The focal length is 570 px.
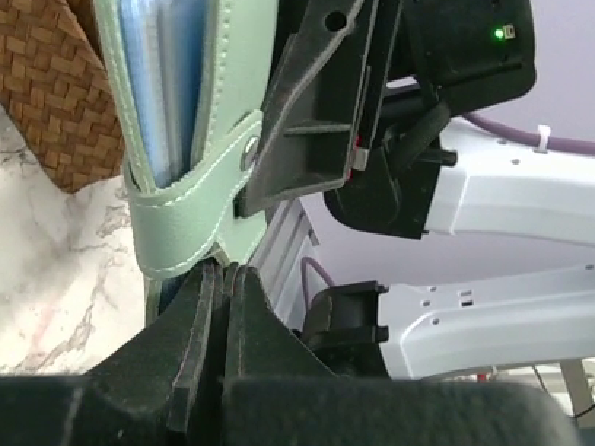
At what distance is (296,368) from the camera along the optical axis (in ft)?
0.271

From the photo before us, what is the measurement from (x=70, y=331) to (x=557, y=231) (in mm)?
302

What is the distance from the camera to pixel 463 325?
0.418 meters

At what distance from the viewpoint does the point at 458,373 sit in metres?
0.436

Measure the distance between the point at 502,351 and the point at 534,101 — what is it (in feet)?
1.113

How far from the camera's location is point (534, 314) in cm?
40.4

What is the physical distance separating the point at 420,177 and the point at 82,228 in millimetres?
223

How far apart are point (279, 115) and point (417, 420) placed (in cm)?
15.5

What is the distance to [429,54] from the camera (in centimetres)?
29.4

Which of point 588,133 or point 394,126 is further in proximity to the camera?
point 588,133

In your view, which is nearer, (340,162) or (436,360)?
(340,162)

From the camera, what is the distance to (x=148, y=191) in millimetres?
124

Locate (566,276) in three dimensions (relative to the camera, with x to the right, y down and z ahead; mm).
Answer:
(189, 37, 418)

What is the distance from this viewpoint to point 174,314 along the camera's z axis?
105 millimetres

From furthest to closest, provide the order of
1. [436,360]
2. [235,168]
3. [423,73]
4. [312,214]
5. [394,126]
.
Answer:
[312,214], [436,360], [394,126], [423,73], [235,168]

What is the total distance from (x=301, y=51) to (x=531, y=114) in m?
0.523

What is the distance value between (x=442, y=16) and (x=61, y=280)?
0.268m

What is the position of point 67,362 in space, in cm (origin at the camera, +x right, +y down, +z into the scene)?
(-14.0, 8.5, 34.0)

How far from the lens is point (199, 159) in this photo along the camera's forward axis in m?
0.132

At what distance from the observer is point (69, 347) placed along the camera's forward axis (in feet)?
1.127

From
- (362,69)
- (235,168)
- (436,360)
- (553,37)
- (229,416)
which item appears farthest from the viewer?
(553,37)

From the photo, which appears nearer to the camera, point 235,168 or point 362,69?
point 235,168

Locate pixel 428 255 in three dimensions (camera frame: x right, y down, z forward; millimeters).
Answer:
(170, 43, 768)
